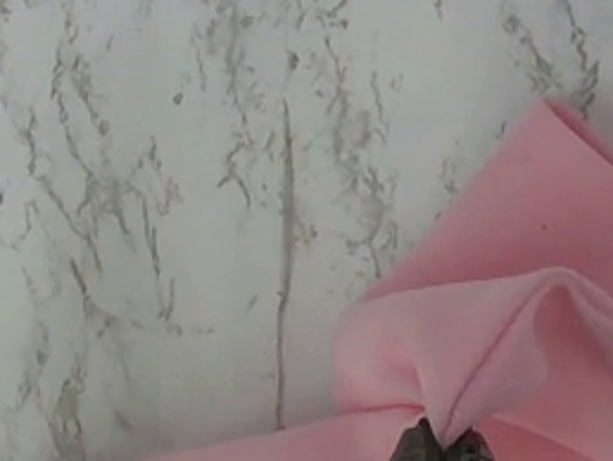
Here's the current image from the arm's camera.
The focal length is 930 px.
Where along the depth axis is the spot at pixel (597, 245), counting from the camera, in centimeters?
18.6 centimeters from the camera.

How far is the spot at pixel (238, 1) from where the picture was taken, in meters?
Approximately 0.249 meters.

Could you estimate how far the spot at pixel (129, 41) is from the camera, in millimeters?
I'd say 269 millimeters.

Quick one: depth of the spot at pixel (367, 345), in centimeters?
It's about 21.4 centimeters away.

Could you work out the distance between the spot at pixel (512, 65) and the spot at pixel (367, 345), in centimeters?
That's roughly 7.1 centimeters.

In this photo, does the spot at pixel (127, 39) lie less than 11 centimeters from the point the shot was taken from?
no

